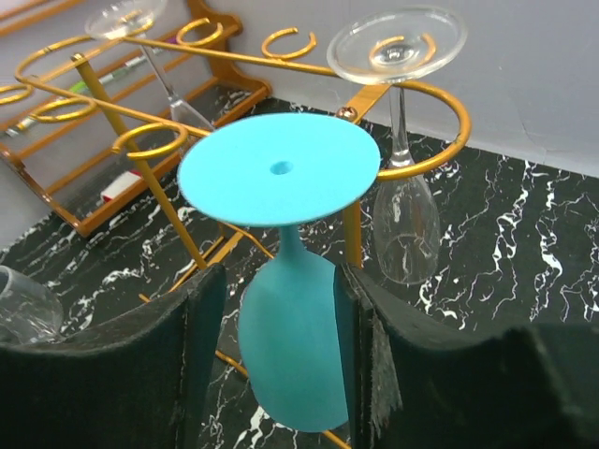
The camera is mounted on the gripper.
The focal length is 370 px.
Tell me how much farther the gripper must advance to line up with the blue goblet.
Answer:
About 2.4 centimetres
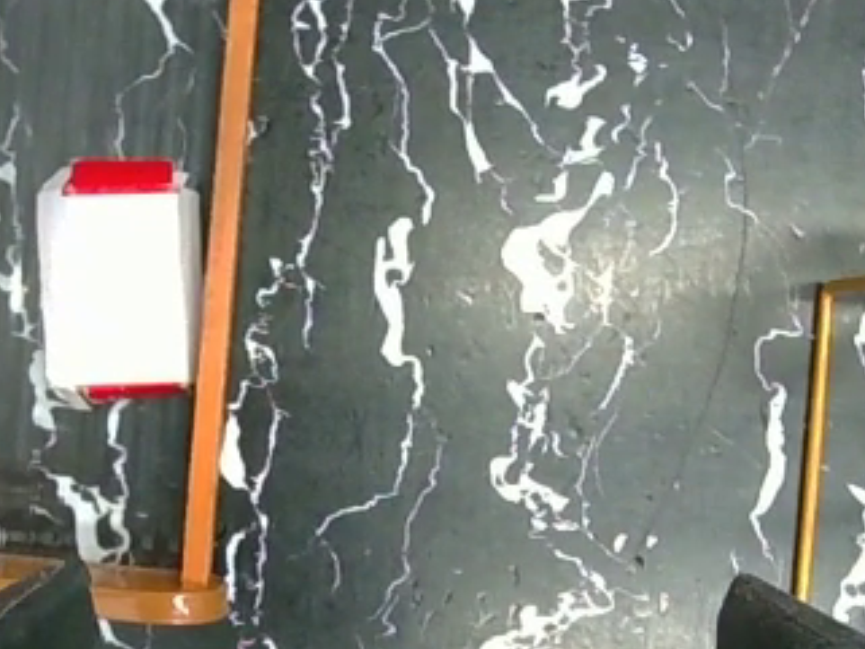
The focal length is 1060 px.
Tell me how much farther the gripper must advance to line up with the small white-and-red box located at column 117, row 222.
Answer:
About 20.7 centimetres
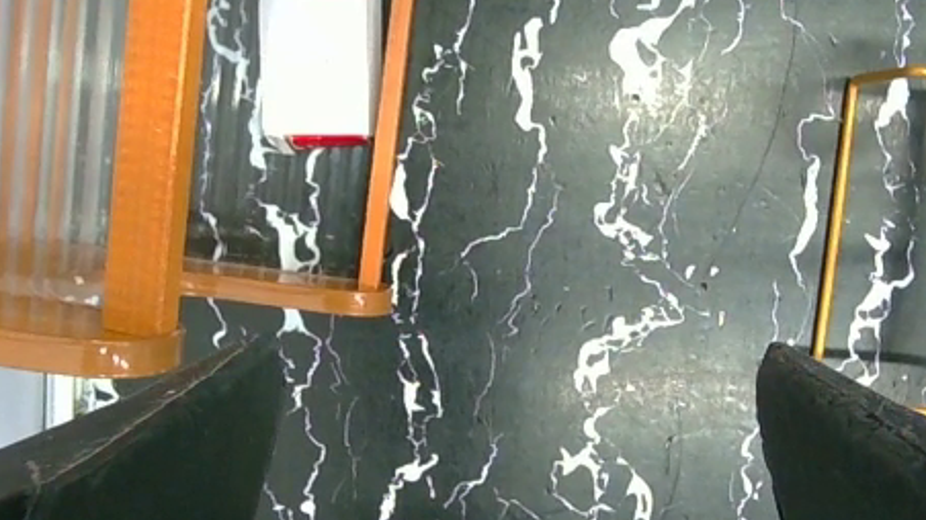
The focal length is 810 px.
Tell me how much farther the gripper must advance to line up with the small white-and-red box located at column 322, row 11.
Answer:
About 22.9 centimetres
